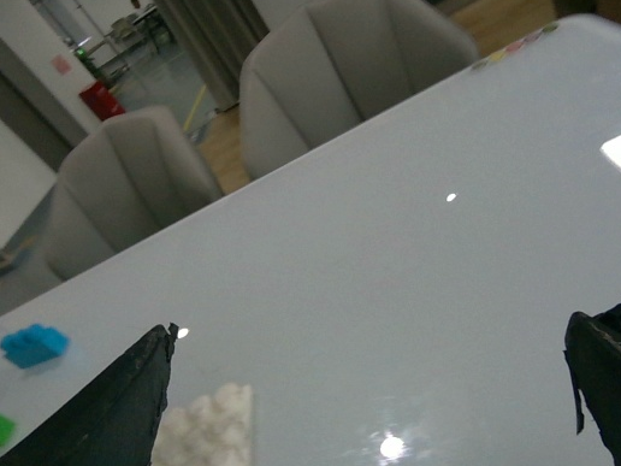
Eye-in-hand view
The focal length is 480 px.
Question: How much distance separates the camera from the surface at (442,377)? Use a full sentence.
Answer: Seen from the camera, the surface at (442,377) lies at a depth of 395 millimetres.

Question: Is the surface at (49,444) less than 30 millimetres from the camera? (yes/no)
Answer: no

Question: Need depth of the surface at (317,53) from the camera. Use a full sentence.
Answer: From the viewpoint of this photo, the surface at (317,53) is 899 millimetres away.

Question: camera distance: the surface at (598,142) less than the surface at (48,235)? (yes/no)
Answer: yes

Question: Quick one: depth of the surface at (420,448)? Use a full sentence.
Answer: The photo places the surface at (420,448) at a depth of 361 millimetres.

Question: What depth does the camera see the surface at (465,287) at? Use a full sentence.
Answer: The distance between the lens and the surface at (465,287) is 453 millimetres.

Question: What is the Euclidean distance between the surface at (317,53) and the surface at (465,287)? Use a full sentence.
Answer: The surface at (317,53) and the surface at (465,287) sit about 608 millimetres from each other.

